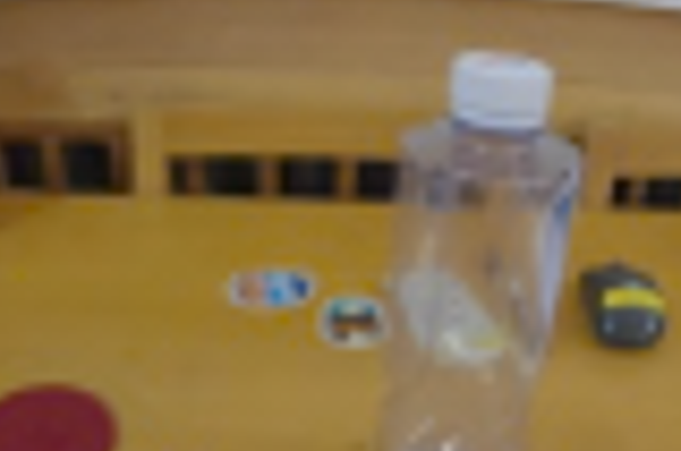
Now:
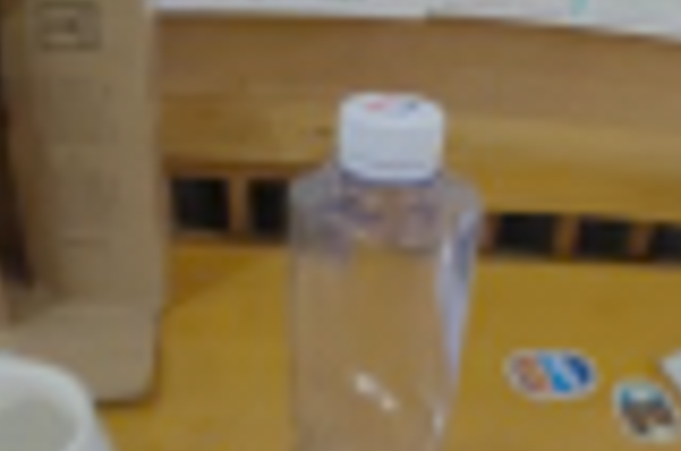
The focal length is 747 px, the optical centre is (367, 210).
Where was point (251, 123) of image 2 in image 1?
[54, 88]
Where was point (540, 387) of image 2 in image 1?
[256, 299]
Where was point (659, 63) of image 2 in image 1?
[413, 12]
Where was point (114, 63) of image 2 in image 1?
out of view
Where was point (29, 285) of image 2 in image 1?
out of view
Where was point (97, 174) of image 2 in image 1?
out of view
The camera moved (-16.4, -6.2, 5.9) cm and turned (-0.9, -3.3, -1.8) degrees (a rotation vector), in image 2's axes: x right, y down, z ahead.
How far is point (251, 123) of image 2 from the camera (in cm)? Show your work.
Same point in image 1: (54, 88)
Lens distortion: too large to triangulate
Depth by eye: about 64.3 cm
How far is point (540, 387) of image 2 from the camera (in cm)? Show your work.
Same point in image 1: (256, 299)
Lens distortion: too large to triangulate
Depth by eye: about 47.3 cm
